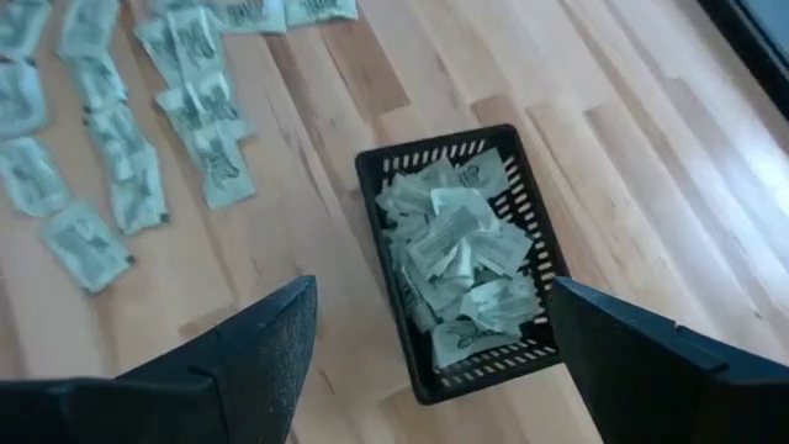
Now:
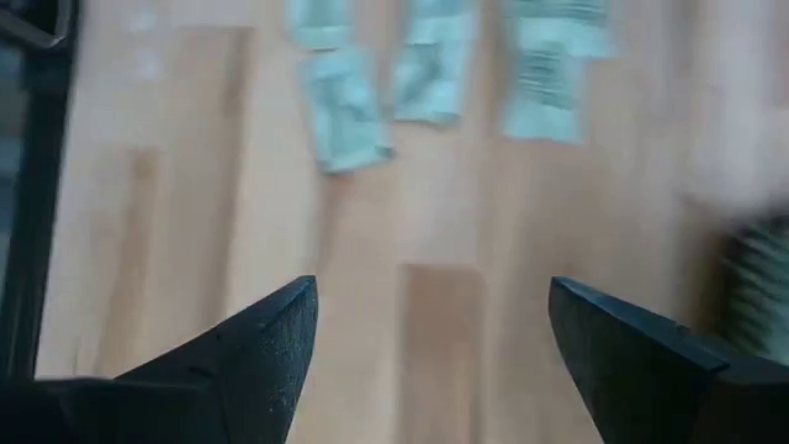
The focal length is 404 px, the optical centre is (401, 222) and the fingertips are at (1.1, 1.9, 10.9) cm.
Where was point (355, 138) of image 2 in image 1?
[102, 261]
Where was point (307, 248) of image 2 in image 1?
[98, 353]
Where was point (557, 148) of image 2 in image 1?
[249, 200]
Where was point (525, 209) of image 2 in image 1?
[247, 247]
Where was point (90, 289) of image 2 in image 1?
out of view
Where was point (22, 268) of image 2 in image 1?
out of view
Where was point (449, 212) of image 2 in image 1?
[194, 277]
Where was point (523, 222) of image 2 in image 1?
[250, 255]
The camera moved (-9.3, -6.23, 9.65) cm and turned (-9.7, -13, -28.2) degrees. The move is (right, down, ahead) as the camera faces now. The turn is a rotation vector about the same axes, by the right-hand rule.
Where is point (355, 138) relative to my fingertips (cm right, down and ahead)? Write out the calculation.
Match in image 1: (102, 261)
Lens distortion: small
Without the rotation = (102, 261) rotated by (9.7, 13, 28.2) degrees = (247, 83)
Disparity in x = 247 − 355 = -108 px
Pixels from centre = 247 − 401 = -154 px
Depth = (focal length × move right − pixels from centre × move ahead) ÷ disparity = (404 × (-9.3) − (-154) × 9.65) ÷ (-108) = (-3757.2 − (-1486.1)) ÷ (-108) = -2271.1 ÷ (-108) = 21.0 cm
Right of the camera = (x − centre x) × depth ÷ focal length = (355 − 401) × 21.0 ÷ 404 = -2.4 cm
Down from the camera = (y − centre y) × depth ÷ focal length = (138 − 222) × 21.0 ÷ 404 = -4.4 cm
Offset = (right, down, depth) − fingertips = (-2.4, -4.4, 21.0) − (1.1, 1.9, 10.9) = (-3.5, -6.3, 10.1) cm
Between the fingers? no
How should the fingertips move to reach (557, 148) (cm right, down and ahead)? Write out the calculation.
Match in image 1: (249, 200)
Lens distortion: small
Without the rotation = (249, 200) rotated by (9.7, 13, 28.2) degrees = (384, 88)
Disparity in x = 384 − 557 = -173 px
Pixels from centre = 384 − 401 = -17 px
Depth = (focal length × move right − pixels from centre × move ahead) ÷ disparity = (404 × (-9.3) − (-17) × 9.65) ÷ (-173) = (-3757.2 − (-164.05)) ÷ (-173) = -3593.15 ÷ (-173) = 20.8 cm
Right of the camera = (x − centre x) × depth ÷ focal length = (557 − 401) × 20.8 ÷ 404 = 8.0 cm
Down from the camera = (y − centre y) × depth ÷ focal length = (148 − 222) × 20.8 ÷ 404 = -3.8 cm
Offset = (right, down, depth) − fingertips = (8.0, -3.8, 20.8) − (1.1, 1.9, 10.9) = (6.9, -5.7, 9.9) cm
Between the fingers? no
